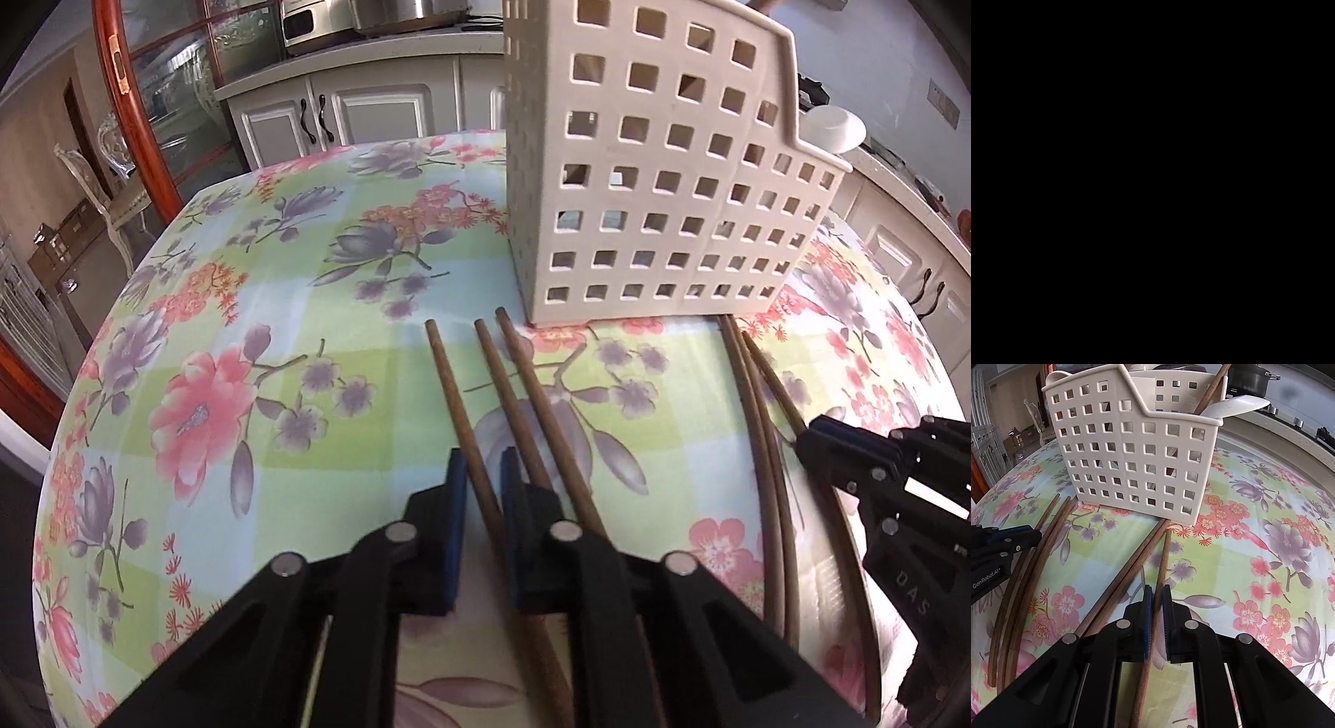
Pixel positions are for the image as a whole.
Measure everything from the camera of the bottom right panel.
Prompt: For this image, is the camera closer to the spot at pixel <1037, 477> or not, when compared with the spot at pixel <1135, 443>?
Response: nope

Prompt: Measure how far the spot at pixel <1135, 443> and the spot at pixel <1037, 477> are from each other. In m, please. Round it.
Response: around 0.26 m

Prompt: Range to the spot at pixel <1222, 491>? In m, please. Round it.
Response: around 0.21 m

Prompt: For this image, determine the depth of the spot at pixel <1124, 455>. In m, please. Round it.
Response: around 0.13 m

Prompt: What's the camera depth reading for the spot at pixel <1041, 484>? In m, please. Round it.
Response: around 0.24 m

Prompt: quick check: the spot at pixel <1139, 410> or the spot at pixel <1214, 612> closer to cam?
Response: the spot at pixel <1139, 410>

